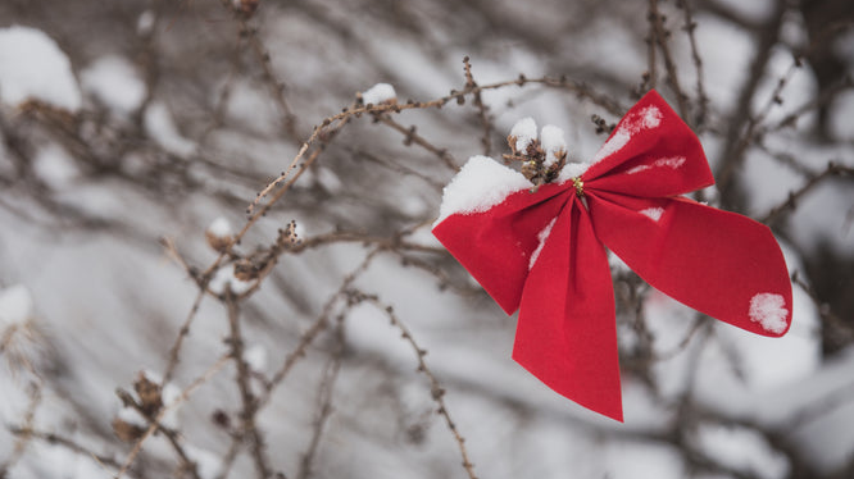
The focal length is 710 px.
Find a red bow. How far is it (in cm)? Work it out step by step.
Location: (622, 222)
Edges: (453, 252), (778, 247)
Apparent size = √((778 − 453)² + (252 − 247)²) = 325 px
Real size ≈ 10.4 cm
Depth = focal length × real size ÷ apparent size = 710 × 10.4 ÷ 325 = 22.7 cm
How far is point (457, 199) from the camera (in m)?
0.216
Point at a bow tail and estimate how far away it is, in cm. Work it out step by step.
Location: (571, 318)
Edges: (566, 205), (584, 405)
Apparent size = √((584 − 566)² + (405 − 205)²) = 201 px
Real size ≈ 6.4 cm
Depth = focal length × real size ÷ apparent size = 710 × 6.4 ÷ 201 = 22.6 cm
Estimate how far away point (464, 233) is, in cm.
21.7
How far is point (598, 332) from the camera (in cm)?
22.6
